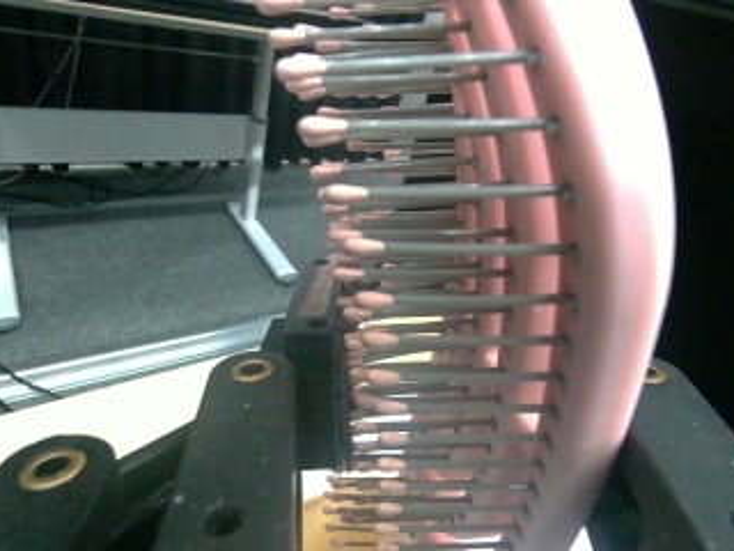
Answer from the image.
Input: Need to know the nearer one: the hairbrush at pixel [574, 230] or the spot at [141, 180].
Output: The hairbrush at pixel [574, 230]
Input: Depth to the spot at [262, 276], please. No need to be exact. Write numbers in words.
Output: One hundred fifty-six centimetres
Input: Which one is deeper in the image, the spot at [221, 191] or the spot at [631, 409]?
Output: The spot at [221, 191]
Input: Range to the spot at [267, 175]? No need to be exact. Write numbers in words.
Output: Two hundred seventeen centimetres
